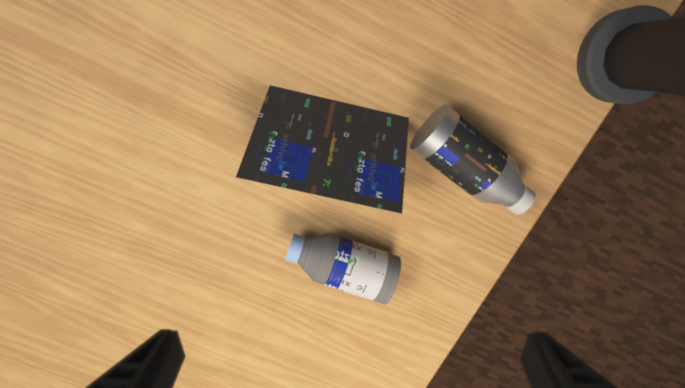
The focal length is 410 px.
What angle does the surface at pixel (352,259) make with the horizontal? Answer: ~42°.
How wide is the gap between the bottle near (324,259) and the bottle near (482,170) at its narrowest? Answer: ~99 millimeters.
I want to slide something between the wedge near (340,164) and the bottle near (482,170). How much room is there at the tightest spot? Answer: ~5 millimeters.
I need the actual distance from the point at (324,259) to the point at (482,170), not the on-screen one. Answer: ~178 millimeters.
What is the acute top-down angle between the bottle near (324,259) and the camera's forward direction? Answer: ~71°.
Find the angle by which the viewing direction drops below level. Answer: ~73°.
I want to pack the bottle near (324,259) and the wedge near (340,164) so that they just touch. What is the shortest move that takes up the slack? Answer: ~61 millimeters.
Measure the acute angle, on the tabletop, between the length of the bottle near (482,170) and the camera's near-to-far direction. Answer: ~54°.
